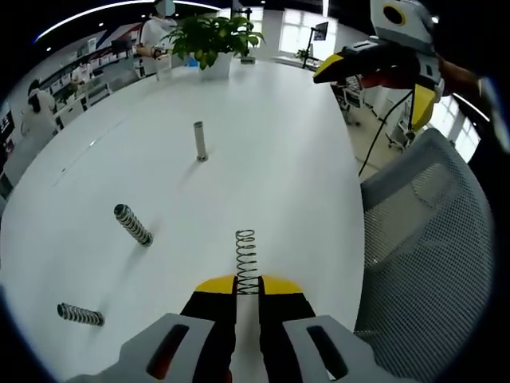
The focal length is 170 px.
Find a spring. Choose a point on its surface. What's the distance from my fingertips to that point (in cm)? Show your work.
Where the fingertips would meet: at (255, 277), depth ≈ 11.6 cm
Spring: at (246, 257), depth ≈ 15.3 cm
Forward = object depth - fingertip depth = 15.3 - 11.6 = 3.7 cm
Right of the fingertips ≈ -0.8 cm
Down from the fingertips ≈ -0.3 cm
Distance = √(forward² + right² + down²) = √(3.7² + (-0.8)² + (-0.3)²) = 3.8 cm
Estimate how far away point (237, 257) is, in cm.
15.2
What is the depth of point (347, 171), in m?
0.25
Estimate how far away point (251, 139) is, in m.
0.28
